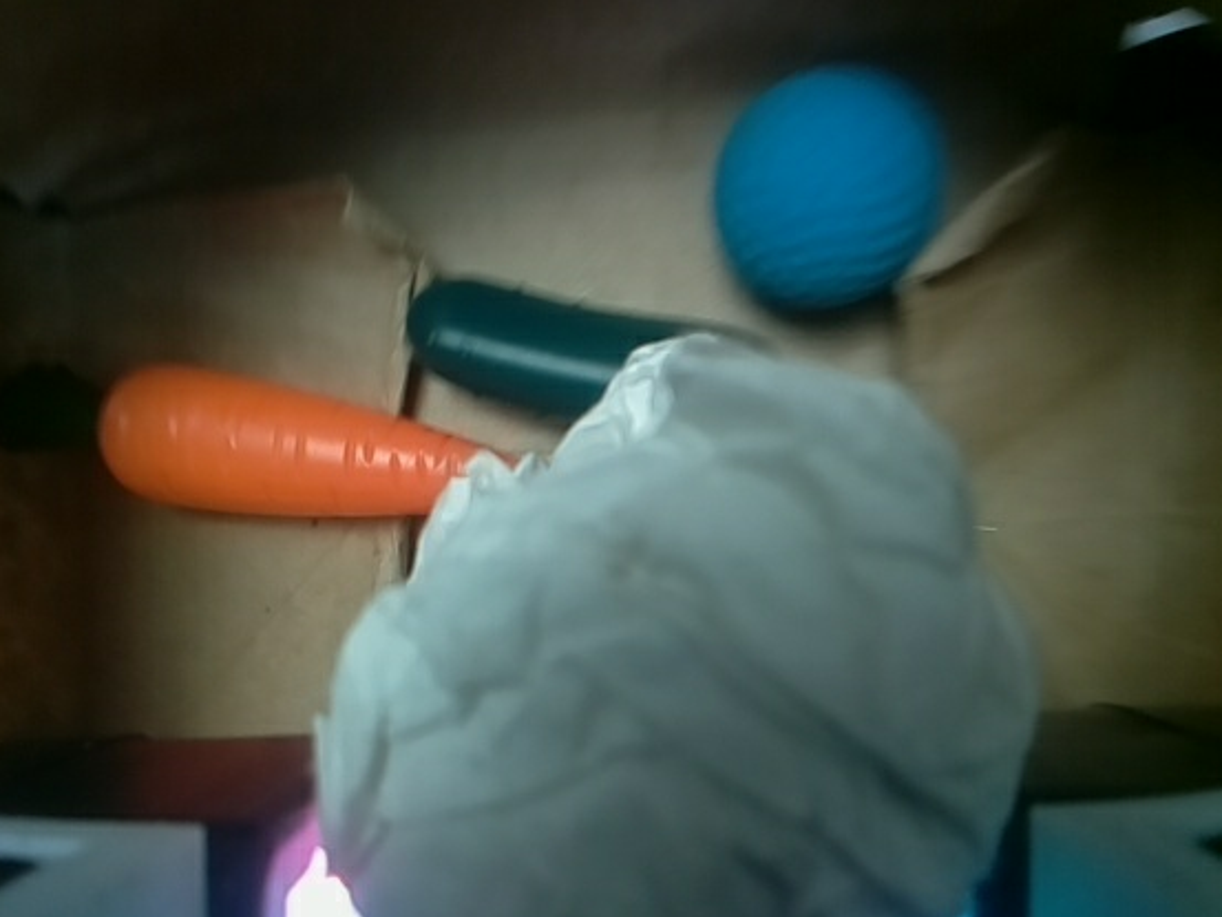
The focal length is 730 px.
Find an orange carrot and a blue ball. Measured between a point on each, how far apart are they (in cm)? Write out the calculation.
Orange carrot: at (188, 436), depth ≈ 14.0 cm
Blue ball: at (827, 197), depth ≈ 11.8 cm
Gap across the image ≈ 12.3 cm
Depth gap = 14.0 - 11.8 = 2.2 cm
Distance = √(gap across the image² + depth gap²) = √(12.3² + 2.2²) = 12.5 cm
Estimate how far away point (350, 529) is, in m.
0.161
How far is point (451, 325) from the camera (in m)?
0.143
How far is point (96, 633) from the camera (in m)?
0.170
